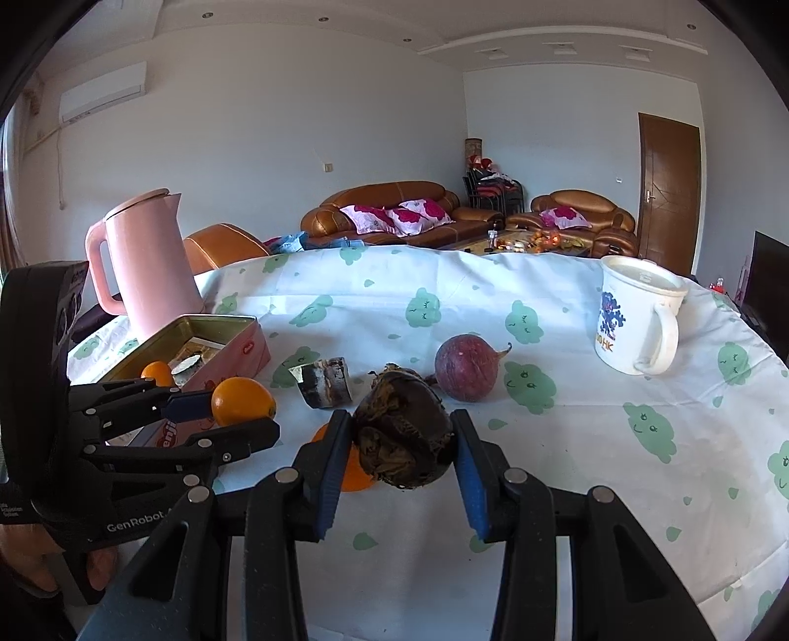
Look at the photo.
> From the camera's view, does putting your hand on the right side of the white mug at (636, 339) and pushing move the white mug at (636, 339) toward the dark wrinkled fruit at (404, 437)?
yes
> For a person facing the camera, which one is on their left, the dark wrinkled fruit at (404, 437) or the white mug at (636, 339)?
the white mug
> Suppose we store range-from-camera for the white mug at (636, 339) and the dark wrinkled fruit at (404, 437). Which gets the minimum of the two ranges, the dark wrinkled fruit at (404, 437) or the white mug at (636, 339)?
the dark wrinkled fruit
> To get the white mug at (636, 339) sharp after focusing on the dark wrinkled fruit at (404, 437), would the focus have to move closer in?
no
